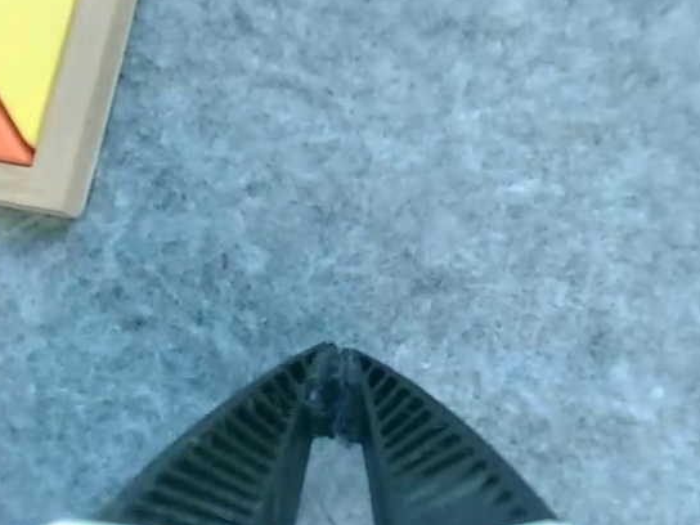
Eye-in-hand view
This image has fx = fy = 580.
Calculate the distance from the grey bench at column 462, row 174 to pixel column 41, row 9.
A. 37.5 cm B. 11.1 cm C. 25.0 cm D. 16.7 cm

B

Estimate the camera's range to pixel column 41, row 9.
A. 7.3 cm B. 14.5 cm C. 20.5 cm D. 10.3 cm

B

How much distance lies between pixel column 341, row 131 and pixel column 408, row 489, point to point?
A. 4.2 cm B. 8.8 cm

B

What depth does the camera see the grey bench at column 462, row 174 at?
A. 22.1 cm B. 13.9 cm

B

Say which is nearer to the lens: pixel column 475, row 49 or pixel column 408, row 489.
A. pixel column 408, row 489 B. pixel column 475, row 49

A

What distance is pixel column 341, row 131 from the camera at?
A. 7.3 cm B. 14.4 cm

B

